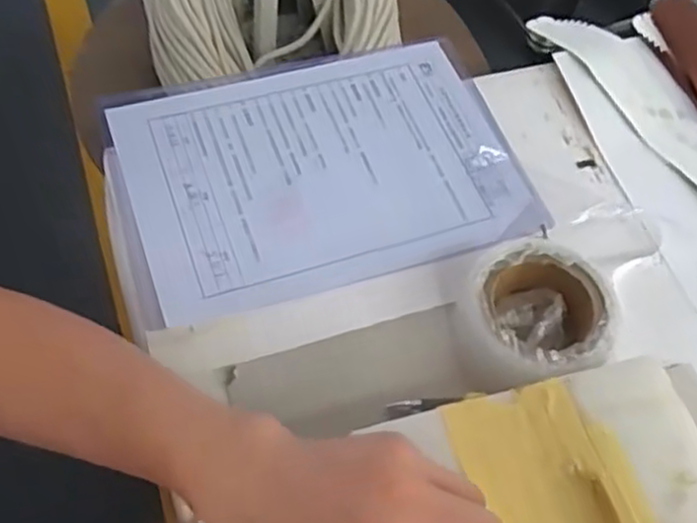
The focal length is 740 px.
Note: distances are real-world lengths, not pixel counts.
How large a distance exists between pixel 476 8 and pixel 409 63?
3.780 feet

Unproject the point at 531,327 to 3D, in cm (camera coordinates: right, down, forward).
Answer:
(12.6, 4.5, 51.1)

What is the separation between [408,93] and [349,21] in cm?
32.4

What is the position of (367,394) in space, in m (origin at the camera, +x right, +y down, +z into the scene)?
(0.013, 0.088, 0.489)

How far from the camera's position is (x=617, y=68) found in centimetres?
64.1

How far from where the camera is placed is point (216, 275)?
0.525 meters

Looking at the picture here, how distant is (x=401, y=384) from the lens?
0.493 meters

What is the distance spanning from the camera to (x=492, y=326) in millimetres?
470

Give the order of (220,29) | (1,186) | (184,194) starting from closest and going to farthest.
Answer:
(184,194)
(220,29)
(1,186)

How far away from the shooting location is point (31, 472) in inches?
25.18

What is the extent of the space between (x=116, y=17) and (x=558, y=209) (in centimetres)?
77.1

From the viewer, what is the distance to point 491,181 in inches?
23.05

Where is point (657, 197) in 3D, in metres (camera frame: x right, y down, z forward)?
(0.244, -0.050, 0.584)

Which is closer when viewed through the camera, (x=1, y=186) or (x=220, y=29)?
(x=220, y=29)

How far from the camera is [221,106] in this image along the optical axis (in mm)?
594

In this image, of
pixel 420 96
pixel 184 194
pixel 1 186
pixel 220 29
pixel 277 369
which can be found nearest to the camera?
pixel 277 369

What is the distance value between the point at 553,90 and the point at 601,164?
0.275 feet

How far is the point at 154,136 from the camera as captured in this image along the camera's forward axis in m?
0.580

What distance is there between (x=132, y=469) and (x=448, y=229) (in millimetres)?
290

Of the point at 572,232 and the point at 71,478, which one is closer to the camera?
the point at 572,232

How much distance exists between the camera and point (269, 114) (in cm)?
59.6

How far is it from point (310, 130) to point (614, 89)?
0.867ft

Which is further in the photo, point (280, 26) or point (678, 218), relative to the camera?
point (280, 26)
